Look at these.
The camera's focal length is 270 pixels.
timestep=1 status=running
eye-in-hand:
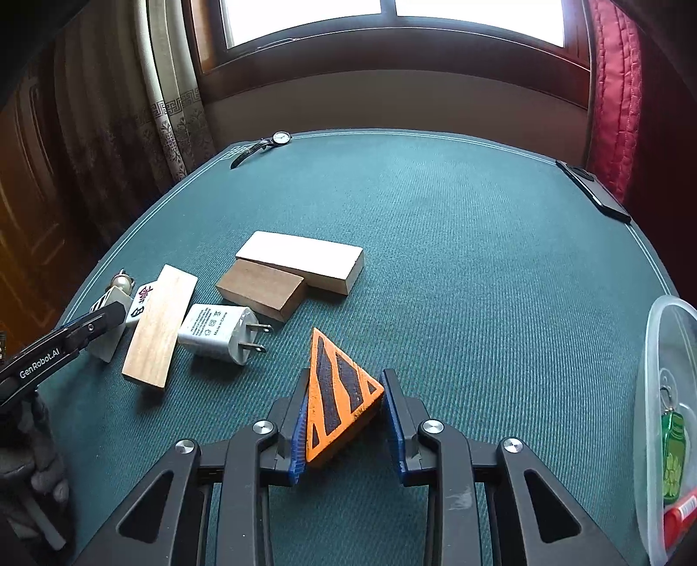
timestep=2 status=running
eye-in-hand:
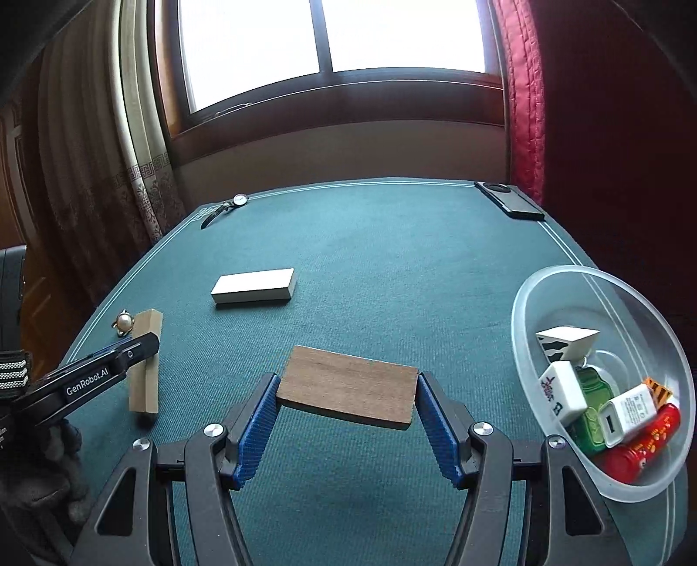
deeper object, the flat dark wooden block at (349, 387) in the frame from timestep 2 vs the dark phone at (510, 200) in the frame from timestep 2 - The dark phone
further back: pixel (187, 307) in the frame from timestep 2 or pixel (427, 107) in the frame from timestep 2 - Pixel (427, 107) in the frame from timestep 2
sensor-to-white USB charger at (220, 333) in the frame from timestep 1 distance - 132 millimeters
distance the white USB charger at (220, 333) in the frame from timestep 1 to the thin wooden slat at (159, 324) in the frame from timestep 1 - 57 millimeters
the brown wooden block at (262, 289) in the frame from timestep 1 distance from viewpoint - 161 millimeters
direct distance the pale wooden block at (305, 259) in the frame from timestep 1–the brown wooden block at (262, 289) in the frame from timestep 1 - 34 millimeters
